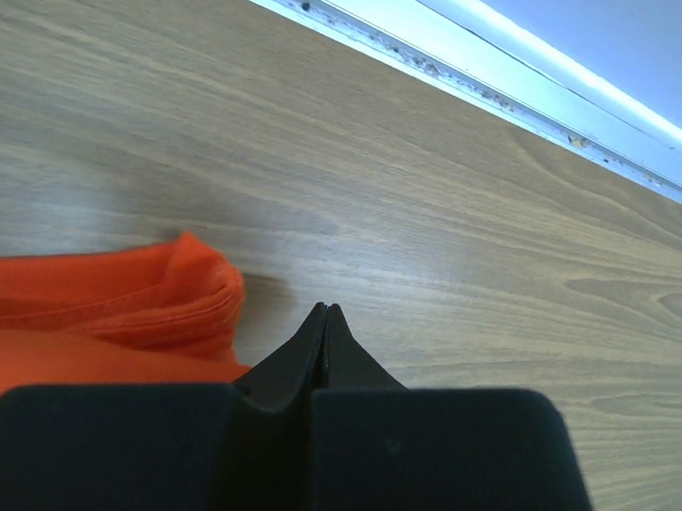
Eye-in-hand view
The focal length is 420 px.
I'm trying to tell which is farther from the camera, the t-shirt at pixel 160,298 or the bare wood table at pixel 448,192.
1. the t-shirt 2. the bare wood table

2.

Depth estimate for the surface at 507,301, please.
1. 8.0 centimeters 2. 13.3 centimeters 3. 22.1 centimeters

3.

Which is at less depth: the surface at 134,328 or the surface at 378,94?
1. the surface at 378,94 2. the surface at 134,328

2.

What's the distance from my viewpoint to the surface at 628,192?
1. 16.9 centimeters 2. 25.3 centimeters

2.

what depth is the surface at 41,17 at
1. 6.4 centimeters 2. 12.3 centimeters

2.

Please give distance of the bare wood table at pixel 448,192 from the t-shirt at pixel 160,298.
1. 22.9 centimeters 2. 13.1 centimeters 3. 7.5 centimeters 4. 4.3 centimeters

2.

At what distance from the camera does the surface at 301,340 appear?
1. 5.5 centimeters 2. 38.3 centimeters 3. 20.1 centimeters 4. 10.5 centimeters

4.

